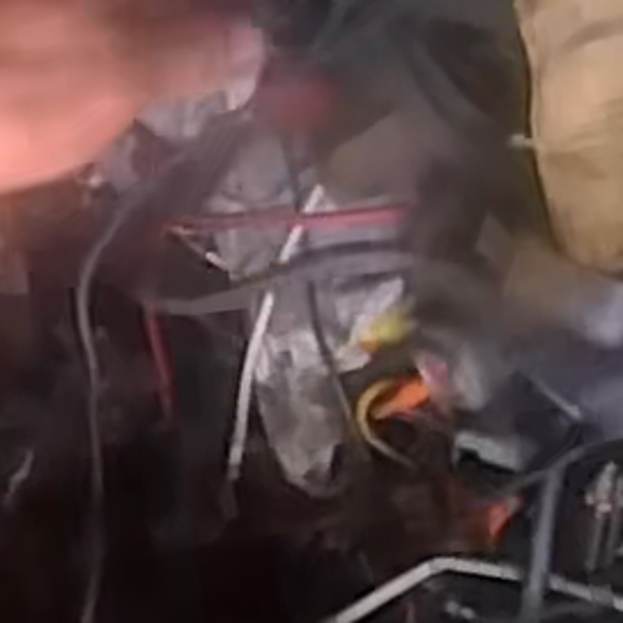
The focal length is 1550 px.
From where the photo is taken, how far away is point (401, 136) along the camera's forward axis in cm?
60.4

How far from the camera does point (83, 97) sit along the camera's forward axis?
39.7 centimetres

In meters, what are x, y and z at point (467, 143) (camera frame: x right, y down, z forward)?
(0.060, -0.064, 0.591)

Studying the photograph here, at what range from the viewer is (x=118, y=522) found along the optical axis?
754 mm

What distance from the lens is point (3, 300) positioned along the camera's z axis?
84.2 centimetres

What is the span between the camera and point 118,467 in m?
0.767

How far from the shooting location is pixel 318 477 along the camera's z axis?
26.90 inches

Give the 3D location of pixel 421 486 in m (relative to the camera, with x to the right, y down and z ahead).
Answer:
(0.051, 0.080, 0.726)

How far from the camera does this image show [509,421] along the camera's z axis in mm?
614

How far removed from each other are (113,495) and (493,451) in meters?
0.215

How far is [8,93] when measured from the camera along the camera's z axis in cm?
38.7

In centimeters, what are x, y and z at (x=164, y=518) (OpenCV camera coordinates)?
(-6.7, 9.5, 73.7)

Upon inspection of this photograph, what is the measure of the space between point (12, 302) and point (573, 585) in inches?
15.43

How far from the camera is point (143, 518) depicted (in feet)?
2.440
